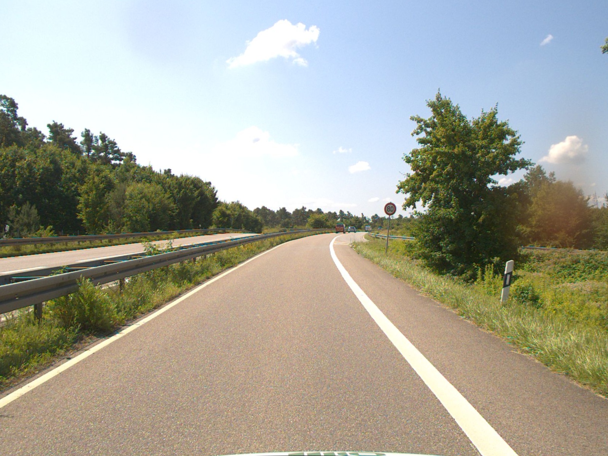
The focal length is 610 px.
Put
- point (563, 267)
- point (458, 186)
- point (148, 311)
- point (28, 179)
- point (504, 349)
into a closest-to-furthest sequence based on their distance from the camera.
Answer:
1. point (504, 349)
2. point (148, 311)
3. point (458, 186)
4. point (563, 267)
5. point (28, 179)

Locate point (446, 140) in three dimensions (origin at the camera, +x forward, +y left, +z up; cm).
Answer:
(2114, -490, 287)

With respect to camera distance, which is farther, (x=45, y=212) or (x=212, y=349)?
(x=45, y=212)

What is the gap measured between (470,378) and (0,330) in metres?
5.55

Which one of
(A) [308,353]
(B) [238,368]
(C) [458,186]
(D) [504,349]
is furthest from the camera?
(C) [458,186]

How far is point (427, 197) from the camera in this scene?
21613mm

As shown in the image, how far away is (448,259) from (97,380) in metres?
17.2

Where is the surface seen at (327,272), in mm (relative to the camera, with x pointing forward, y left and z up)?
(20128, -765, -1389)

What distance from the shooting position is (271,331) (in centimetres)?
893

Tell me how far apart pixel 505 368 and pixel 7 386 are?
16.7ft

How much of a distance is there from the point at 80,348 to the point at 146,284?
5.43 metres

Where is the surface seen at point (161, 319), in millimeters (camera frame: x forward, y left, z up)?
(9816, 2278, -1398)

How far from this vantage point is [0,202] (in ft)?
204

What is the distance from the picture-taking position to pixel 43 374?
6.19 metres

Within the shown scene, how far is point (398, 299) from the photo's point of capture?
511 inches

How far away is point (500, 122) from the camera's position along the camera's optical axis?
22.7m

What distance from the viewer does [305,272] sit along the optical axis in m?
19.7

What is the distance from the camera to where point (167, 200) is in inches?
2951

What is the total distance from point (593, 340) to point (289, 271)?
525 inches

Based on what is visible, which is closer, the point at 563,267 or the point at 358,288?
the point at 358,288

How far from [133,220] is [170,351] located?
58694 millimetres

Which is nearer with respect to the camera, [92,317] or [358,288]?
[92,317]

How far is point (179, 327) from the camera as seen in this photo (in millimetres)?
9069
